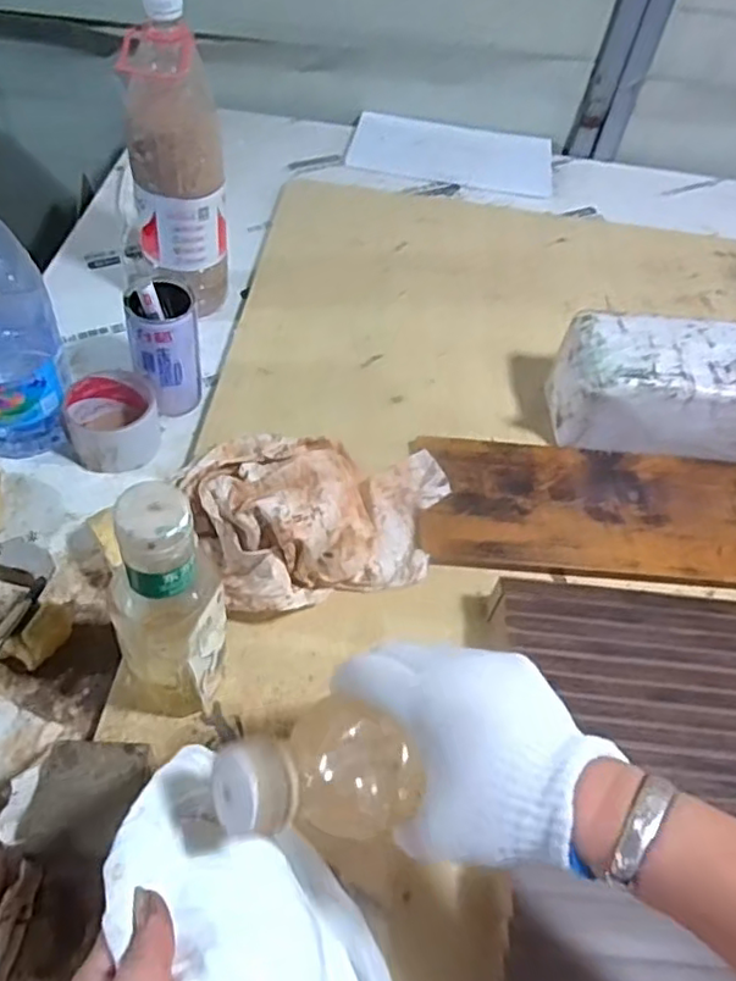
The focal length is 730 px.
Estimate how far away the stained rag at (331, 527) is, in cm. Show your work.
Opposite edges: (177, 484), (450, 484)
Actual size ~ 22.3 cm
Size in pixels = 450 - 177 = 273 px
Distance from the camera = focal length * actual size / size in pixels = 730 * 22.3 / 273 = 59.6 cm
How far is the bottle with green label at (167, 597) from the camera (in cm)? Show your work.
Opposite edges: (167, 482), (167, 715)
Actual size ~ 14.8 cm
Size in pixels = 715 - 482 = 233 px
Distance from the camera = focal length * actual size / size in pixels = 730 * 14.8 / 233 = 46.4 cm
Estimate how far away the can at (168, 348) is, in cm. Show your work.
Opposite edges: (156, 280), (173, 417)
Actual size ~ 12.8 cm
Size in pixels = sqrt((173 - 156)**2 + (417 - 280)**2) = 138 px
Distance from the camera = focal length * actual size / size in pixels = 730 * 12.8 / 138 = 67.7 cm
